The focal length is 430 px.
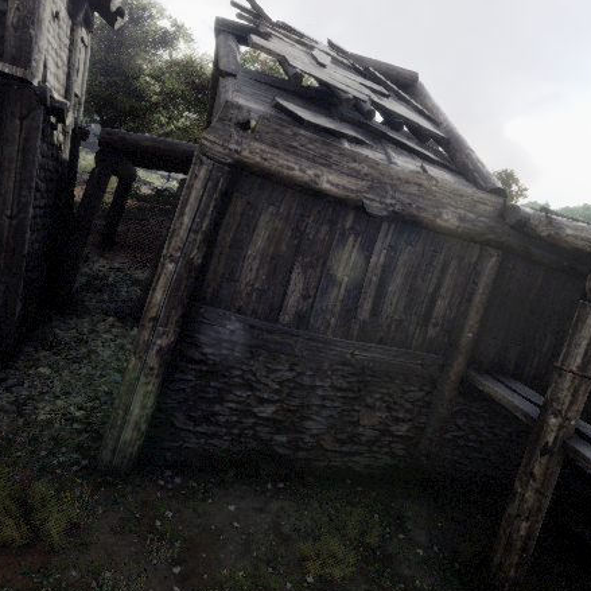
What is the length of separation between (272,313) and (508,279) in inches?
168

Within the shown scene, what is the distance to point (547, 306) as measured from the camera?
311 inches

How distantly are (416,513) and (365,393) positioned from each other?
2.08 meters

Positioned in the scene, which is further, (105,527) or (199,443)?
(199,443)

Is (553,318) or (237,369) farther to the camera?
(553,318)

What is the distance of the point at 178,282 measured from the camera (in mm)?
5896

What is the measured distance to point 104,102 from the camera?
72.4ft

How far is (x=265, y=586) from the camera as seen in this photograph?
4998 millimetres

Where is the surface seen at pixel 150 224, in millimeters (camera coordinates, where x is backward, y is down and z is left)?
(-18709, -3120, 6321)

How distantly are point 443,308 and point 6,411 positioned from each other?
7.24m

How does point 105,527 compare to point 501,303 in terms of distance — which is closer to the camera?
point 105,527

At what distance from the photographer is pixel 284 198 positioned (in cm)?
641

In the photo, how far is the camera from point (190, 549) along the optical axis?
5262mm

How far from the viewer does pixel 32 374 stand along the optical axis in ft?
25.0

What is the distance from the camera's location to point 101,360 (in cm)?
871

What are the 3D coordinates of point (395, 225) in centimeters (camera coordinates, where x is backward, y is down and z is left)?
(-692, -113, -160)

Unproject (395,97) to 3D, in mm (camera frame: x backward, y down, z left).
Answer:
(-9483, -4363, -2190)

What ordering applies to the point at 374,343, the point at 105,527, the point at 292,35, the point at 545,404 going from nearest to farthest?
the point at 105,527
the point at 545,404
the point at 374,343
the point at 292,35

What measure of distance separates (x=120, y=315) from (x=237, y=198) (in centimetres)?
589

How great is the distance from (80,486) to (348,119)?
6.90m

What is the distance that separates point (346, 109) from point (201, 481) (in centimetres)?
654

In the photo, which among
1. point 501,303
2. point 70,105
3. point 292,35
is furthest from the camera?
point 70,105

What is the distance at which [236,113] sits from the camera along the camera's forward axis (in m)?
6.21
